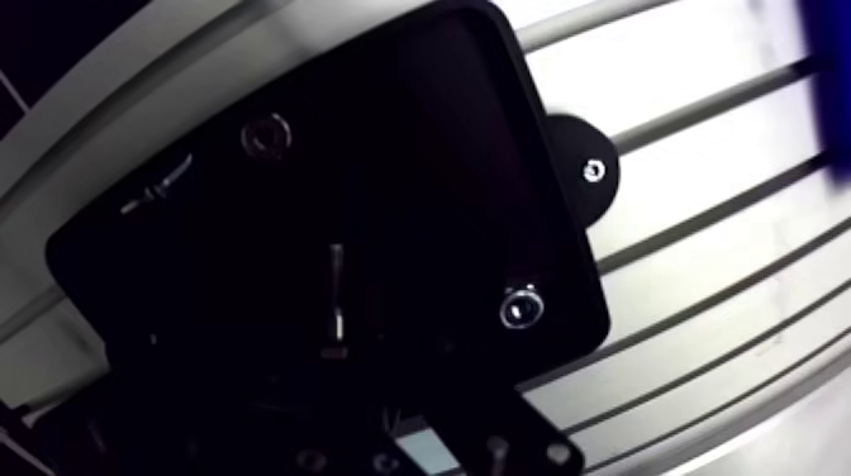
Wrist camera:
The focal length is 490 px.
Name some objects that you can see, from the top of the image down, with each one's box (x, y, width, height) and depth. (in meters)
- black plastic tray: [47, 0, 562, 387], 0.159 m
- metal bolt: [241, 113, 52, 48], 0.156 m
- metal bolt: [583, 158, 24, 26], 0.164 m
- metal bolt: [499, 286, 46, 43], 0.188 m
- metal bolt: [547, 443, 24, 23], 0.089 m

